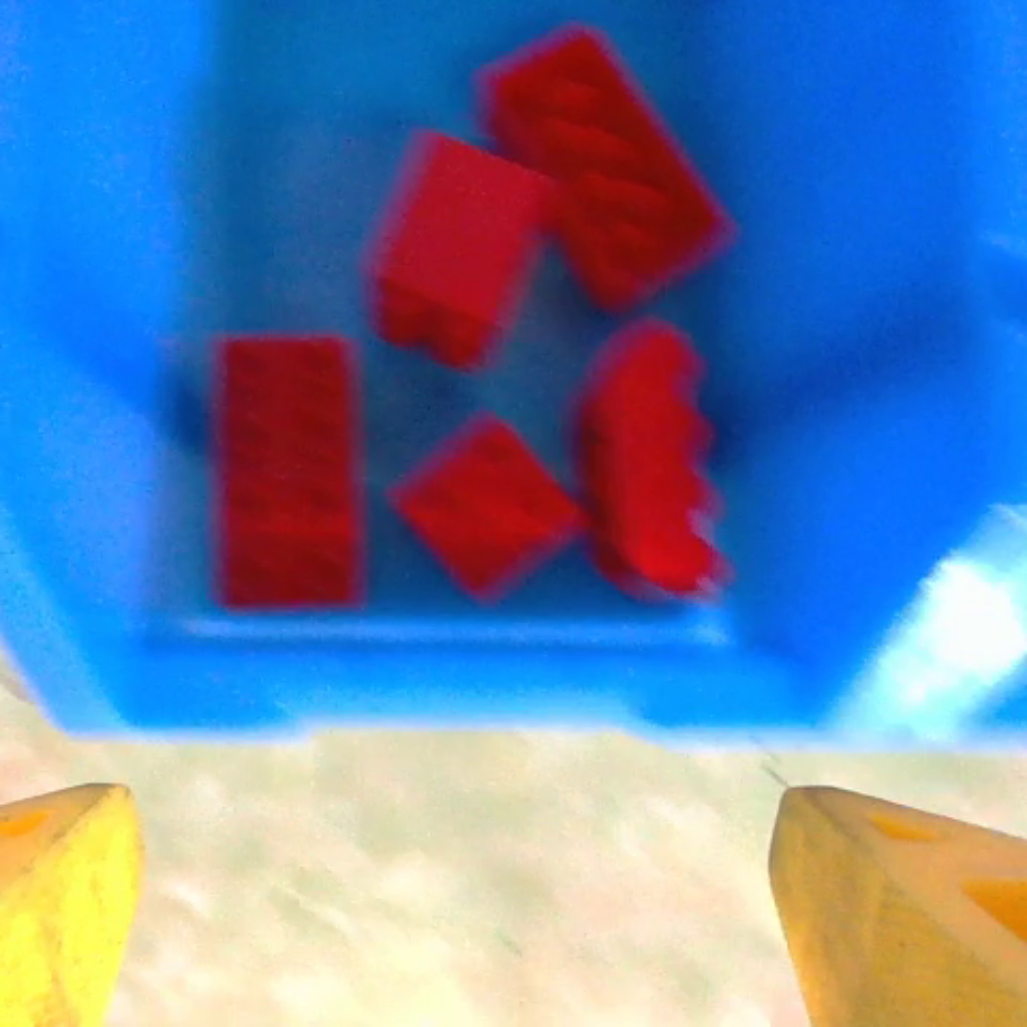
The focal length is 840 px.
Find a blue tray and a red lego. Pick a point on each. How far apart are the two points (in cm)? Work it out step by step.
Blue tray: pixel (172, 170), depth ≈ 20.2 cm
Red lego: pixel (638, 219), depth ≈ 20.2 cm
Offset in the image plane ≈ 11.3 cm
Depth offset = 20.2 − 20.2 = 0.0 cm
Straight-line distance = √(offset in the image plane² + depth offset²) = √(11.3² + 0.0²) = 11.3 cm
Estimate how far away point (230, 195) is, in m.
0.219
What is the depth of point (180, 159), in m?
0.209
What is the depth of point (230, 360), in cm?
19.6
